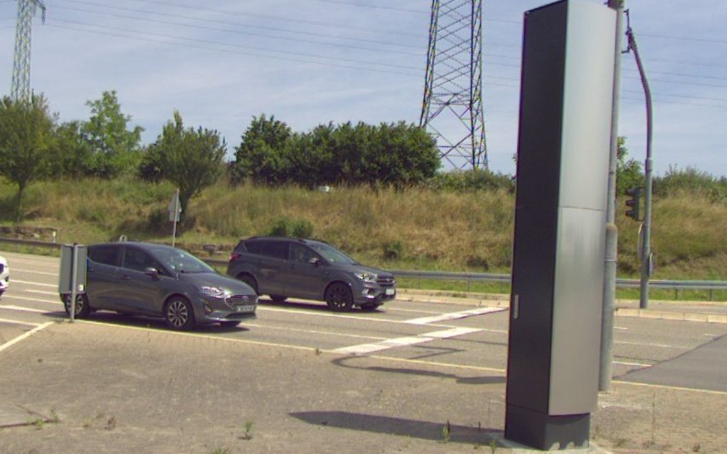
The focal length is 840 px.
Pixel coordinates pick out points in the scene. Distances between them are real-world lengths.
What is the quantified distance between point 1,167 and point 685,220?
3726 centimetres

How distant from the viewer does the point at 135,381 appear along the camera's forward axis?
772 cm

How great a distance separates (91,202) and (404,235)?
813 inches

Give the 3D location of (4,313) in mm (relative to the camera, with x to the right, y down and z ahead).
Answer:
(-6898, 1595, 15332)

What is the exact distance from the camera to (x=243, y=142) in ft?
164

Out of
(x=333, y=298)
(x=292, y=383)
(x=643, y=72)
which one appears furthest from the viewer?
(x=643, y=72)

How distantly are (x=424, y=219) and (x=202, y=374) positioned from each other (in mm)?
35207

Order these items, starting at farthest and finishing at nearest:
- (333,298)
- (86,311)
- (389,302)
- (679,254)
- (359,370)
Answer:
(679,254) → (389,302) → (333,298) → (86,311) → (359,370)

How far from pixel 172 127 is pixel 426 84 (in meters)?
29.1

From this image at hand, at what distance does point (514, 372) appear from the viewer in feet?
20.3

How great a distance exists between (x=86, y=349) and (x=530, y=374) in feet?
18.9

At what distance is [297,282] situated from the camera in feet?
67.2

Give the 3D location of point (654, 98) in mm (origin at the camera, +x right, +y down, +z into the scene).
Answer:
(7293, -3158, 22983)

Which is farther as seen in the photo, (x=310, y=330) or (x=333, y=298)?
(x=333, y=298)

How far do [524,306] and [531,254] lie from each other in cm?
37

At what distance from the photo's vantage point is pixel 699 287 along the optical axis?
37858 mm

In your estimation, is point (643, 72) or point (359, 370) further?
point (643, 72)

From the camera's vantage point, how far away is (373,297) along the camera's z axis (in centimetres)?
1991

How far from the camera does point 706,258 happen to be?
132 ft

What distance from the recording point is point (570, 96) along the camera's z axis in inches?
237

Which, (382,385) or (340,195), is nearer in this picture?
(382,385)

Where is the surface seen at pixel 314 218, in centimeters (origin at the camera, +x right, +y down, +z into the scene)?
(-268, -41, 4460)

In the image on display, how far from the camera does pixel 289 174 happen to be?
48.6m
